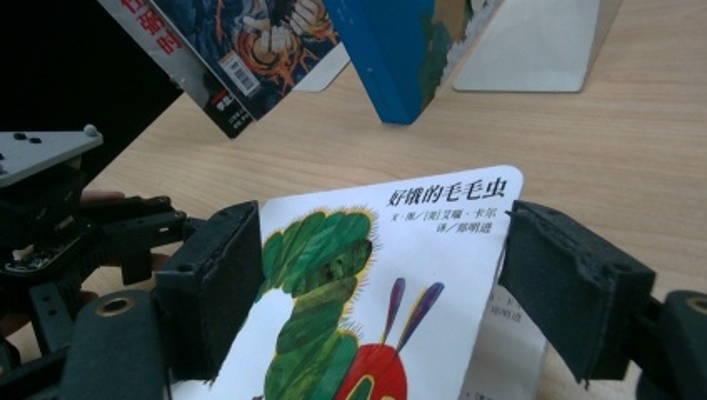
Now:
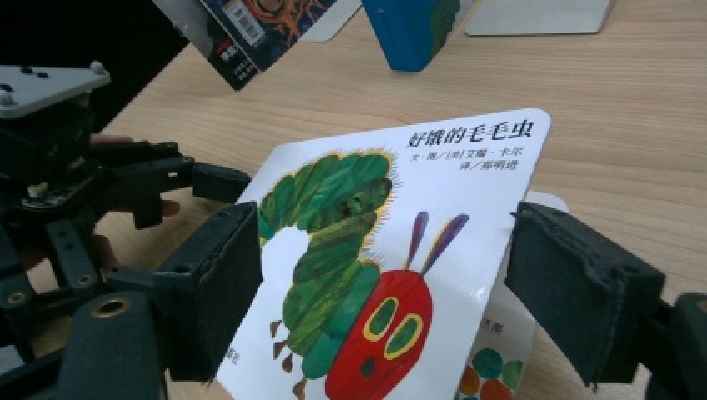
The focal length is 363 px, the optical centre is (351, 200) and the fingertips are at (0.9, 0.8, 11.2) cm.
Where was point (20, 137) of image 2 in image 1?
[8, 204]
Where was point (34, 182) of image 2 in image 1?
[19, 246]
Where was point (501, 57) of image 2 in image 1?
[488, 113]
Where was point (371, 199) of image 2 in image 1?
[353, 262]
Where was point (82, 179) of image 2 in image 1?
[70, 239]
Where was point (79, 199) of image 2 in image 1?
[65, 259]
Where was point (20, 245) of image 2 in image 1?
[2, 310]
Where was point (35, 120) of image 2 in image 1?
[23, 185]
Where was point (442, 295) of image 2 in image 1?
[417, 377]
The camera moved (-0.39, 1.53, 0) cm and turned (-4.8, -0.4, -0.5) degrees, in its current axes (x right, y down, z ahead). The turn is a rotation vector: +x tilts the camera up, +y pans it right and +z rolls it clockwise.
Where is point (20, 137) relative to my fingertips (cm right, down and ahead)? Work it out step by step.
Same point in image 1: (8, 204)
Lens distortion: small
Corrected for the turn = (8, 204) rotated by (4.8, 0.4, 0.5) degrees = (12, 171)
Parallax in y = 171 - 137 = 34 px
Pixels from centre = 171 - 200 = -29 px
Depth = (focal length * move down - pixels from centre * move ahead) / parallax = (363 * 1.53 - (-29) * 0) / 34 = (555.39 - 0) / 34 = 555.39 / 34 = 16.3 cm
Right of the camera: about -15.0 cm
Down from the camera: about -2.9 cm
From the fingertips = (right, down, depth) - fingertips = (-15.0, -2.9, 16.3) - (0.9, 0.8, 11.2) = (-15.9, -3.7, 5.1) cm
Is that point where the fingertips would close? no
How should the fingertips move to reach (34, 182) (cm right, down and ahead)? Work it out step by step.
Same point in image 1: (19, 246)
Lens distortion: small
Corrected for the turn = (19, 246) rotated by (4.8, 0.4, 0.5) degrees = (26, 212)
Parallax in y = 212 - 182 = 30 px
Pixels from centre = 212 - 200 = 12 px
Depth = (focal length * move down - pixels from centre * move ahead) / parallax = (363 * 1.53 - 12 * 0) / 30 = (555.39 - 0) / 30 = 555.39 / 30 = 18.5 cm
Right of the camera: about -16.4 cm
Down from the camera: about -1.0 cm
From the fingertips = (right, down, depth) - fingertips = (-16.4, -1.0, 18.5) - (0.9, 0.8, 11.2) = (-17.3, -1.8, 7.3) cm
Is that point where the fingertips would close? no
